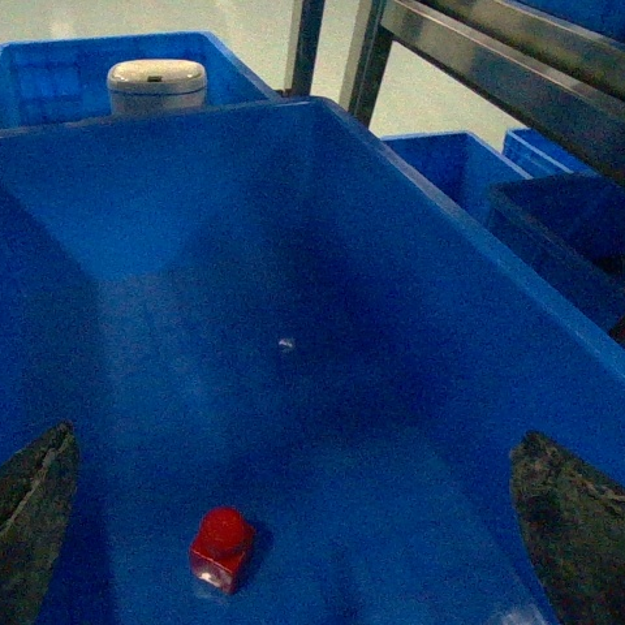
Q1. Approach-axis distance from fingertips to the small red block, please. Answer in cm. No need to be exact. Use a full sentence.
A1. The fingertips would draw even with the small red block after a forward move of 12 centimeters.

Q2. If the end effector should aim straight at the small red block, what in-plane move is needed? Answer in cm. No need to be exact. Use a full sentence.
A2. Lining the jaws up with the small red block requires a translation of 3 centimeters to the left and 20 centimeters down.

Q3. how much left or right till im lined up with the blue crate
Answer in cm. No need to be exact. Use a full sentence.
A3. The sideways correction needed to align the end effector with the blue crate is 5 centimeters to the left.

Q4. Still short of the blue crate after the jaws advance 20 centimeters straight ahead? (yes/no)
A4. yes

